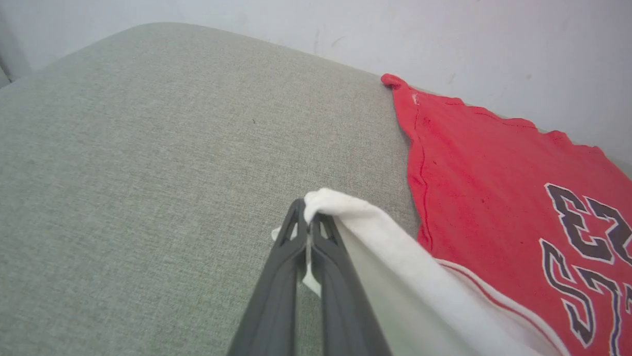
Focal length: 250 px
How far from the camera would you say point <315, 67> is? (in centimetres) Approximately 32.2 centimetres.
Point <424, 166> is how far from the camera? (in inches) 8.0 inches, roughly.
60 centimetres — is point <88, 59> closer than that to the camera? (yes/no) yes
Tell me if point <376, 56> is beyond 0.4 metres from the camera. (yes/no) yes
